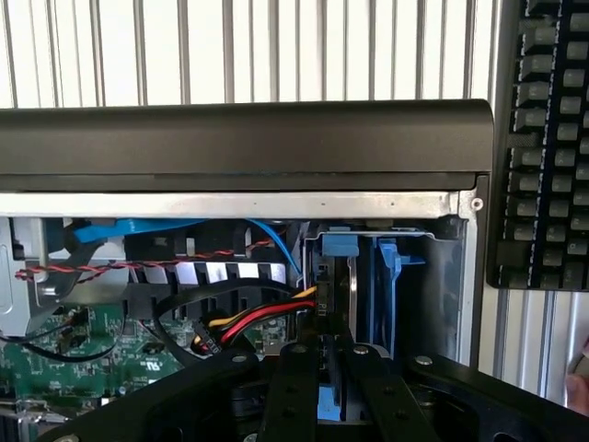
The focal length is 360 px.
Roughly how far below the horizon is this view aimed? approximately 84 degrees
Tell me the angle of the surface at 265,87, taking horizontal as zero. approximately 0 degrees
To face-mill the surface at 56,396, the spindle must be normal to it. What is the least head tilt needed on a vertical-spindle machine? approximately 1 degree
